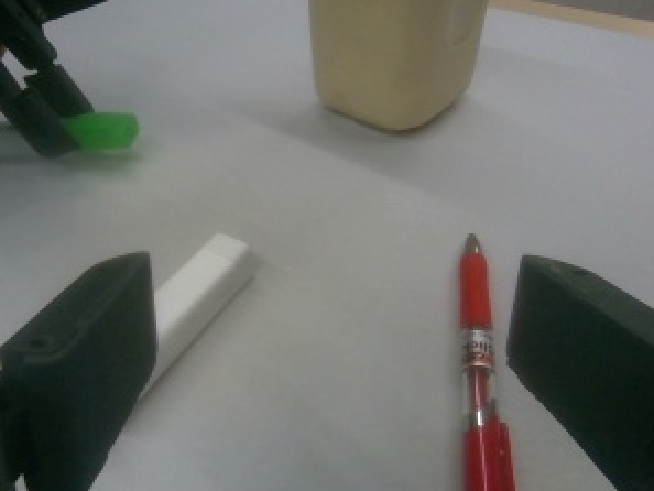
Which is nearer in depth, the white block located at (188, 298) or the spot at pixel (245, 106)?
white block located at (188, 298)

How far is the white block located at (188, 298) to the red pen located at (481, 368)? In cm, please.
11.1

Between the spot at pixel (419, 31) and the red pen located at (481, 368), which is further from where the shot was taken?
spot at pixel (419, 31)

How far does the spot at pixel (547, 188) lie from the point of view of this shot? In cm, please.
25.9

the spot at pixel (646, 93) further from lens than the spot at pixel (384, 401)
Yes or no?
yes

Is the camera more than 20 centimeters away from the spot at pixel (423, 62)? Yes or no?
yes

